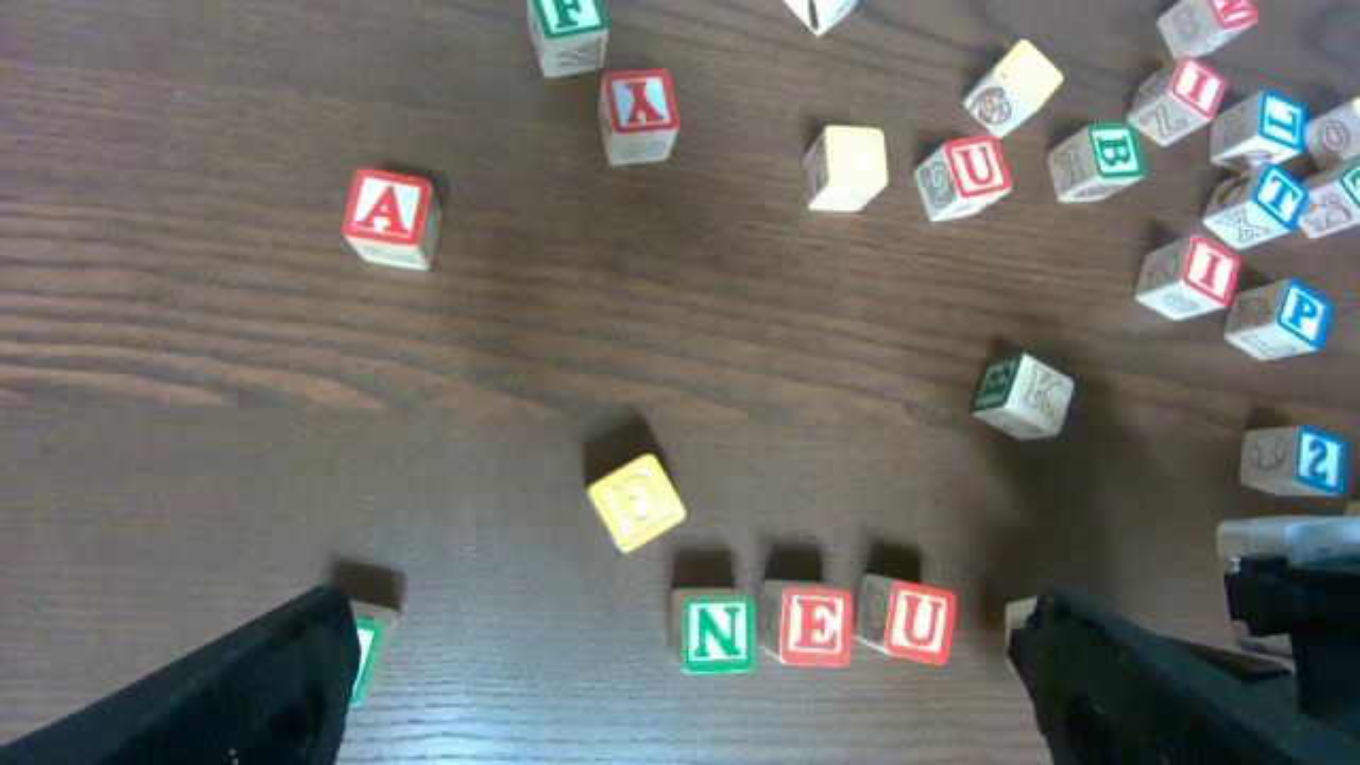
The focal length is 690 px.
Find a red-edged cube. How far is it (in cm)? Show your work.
Location: (804, 634)
Opposite edges: (806, 583), (806, 664)
Apparent size = 664 − 583 = 81 px
True size ≈ 3.2 cm
Distance from the camera = focal length × true size / apparent size = 690 × 3.2 / 81 = 27.3 cm
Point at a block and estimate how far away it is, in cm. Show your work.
Location: (634, 498)
Opposite edges: (619, 471), (656, 535)
Apparent size = √((656 − 619)² + (535 − 471)²) = 74 px
True size ≈ 3.0 cm
Distance from the camera = focal length × true size / apparent size = 690 × 3.0 / 74 = 28.0 cm
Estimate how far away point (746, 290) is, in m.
0.334
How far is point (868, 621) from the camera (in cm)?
30.6
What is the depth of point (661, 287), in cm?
32.6
